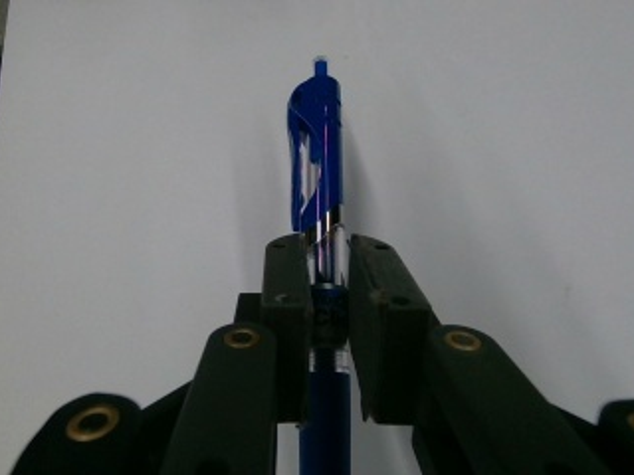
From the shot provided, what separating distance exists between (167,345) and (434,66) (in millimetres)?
157

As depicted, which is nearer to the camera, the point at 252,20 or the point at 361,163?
the point at 361,163

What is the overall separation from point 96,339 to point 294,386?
9.5 cm

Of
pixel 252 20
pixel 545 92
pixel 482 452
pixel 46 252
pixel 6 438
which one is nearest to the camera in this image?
pixel 482 452

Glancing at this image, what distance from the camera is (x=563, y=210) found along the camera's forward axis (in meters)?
0.158

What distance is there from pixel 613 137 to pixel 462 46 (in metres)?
0.071

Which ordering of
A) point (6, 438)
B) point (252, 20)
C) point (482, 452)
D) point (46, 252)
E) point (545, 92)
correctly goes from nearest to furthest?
point (482, 452) < point (6, 438) < point (46, 252) < point (545, 92) < point (252, 20)

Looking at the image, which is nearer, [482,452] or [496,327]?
[482,452]

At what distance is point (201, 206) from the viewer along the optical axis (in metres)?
0.161

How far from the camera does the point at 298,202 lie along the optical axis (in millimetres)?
112

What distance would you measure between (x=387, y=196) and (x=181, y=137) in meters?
0.088

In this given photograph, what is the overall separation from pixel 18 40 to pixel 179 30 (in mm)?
84

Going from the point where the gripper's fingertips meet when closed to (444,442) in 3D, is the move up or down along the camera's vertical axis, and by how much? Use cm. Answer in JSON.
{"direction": "down", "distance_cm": 2.4}

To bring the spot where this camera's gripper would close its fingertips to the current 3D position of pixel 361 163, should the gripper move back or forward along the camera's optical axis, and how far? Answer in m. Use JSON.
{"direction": "forward", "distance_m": 0.056}

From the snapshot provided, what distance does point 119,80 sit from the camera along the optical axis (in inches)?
7.52

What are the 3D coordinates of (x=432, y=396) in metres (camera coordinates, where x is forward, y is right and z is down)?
(0.069, 0.018, 0.025)

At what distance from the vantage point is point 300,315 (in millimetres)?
73

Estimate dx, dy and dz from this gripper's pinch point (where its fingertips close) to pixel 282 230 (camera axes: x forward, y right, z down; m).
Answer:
(0.043, -0.013, -0.009)

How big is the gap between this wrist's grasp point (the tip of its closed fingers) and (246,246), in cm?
4.7

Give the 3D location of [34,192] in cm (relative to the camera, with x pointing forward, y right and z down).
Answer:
(16.5, -11.4, -1.8)

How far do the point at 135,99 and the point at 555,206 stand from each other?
17.4cm

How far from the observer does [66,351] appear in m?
0.137

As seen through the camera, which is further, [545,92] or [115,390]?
[545,92]

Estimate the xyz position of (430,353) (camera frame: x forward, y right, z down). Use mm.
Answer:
(69, 18, 18)

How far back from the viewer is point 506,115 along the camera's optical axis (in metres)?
0.177

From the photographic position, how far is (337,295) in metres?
0.094

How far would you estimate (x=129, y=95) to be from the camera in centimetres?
18.7
